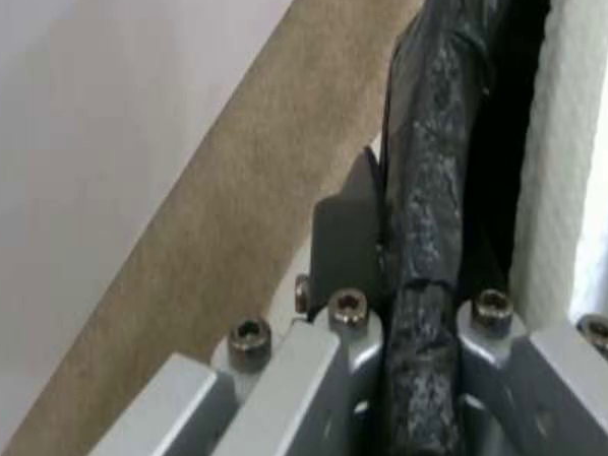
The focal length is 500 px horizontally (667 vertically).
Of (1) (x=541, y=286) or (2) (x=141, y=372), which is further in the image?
(2) (x=141, y=372)

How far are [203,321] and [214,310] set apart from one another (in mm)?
13

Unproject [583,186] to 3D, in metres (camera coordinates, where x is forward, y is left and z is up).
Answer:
(0.119, -0.070, 0.008)

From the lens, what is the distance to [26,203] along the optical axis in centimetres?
39.0

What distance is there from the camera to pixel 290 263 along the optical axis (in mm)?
550

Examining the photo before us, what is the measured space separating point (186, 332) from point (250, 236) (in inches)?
3.95

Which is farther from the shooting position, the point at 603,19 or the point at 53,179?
the point at 53,179

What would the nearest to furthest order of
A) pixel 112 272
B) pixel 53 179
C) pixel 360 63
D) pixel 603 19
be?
pixel 603 19 < pixel 53 179 < pixel 112 272 < pixel 360 63

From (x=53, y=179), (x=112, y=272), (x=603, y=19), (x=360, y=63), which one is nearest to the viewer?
(x=603, y=19)

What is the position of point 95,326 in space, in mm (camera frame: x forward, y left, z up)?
(515, 206, -72)

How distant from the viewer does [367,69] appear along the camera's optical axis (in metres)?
0.66

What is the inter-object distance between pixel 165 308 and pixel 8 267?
15.4cm

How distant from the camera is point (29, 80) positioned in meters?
0.34

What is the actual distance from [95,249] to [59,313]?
0.05 m

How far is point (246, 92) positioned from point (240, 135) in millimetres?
47

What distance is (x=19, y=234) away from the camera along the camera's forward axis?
15.52 inches

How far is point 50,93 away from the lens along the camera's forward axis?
1.195 ft

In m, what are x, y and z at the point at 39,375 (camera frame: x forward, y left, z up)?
(0.486, 0.244, -0.102)

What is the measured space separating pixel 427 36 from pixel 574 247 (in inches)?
2.11

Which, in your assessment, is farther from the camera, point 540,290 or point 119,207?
point 119,207

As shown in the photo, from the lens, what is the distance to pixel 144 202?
1.710ft

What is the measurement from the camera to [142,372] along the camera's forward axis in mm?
505

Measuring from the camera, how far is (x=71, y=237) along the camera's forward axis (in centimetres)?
44.4
